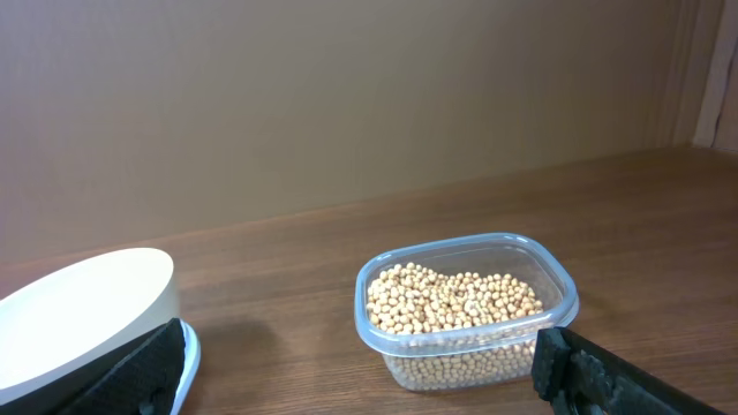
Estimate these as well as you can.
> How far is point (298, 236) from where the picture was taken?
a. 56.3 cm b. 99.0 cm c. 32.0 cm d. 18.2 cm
a
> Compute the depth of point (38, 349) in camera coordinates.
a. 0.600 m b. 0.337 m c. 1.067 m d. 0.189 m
b
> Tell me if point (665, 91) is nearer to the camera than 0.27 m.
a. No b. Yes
a
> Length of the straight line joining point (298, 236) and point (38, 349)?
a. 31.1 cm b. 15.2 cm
a
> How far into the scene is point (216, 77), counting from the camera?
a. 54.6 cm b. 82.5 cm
a
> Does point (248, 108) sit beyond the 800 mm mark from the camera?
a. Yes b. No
b
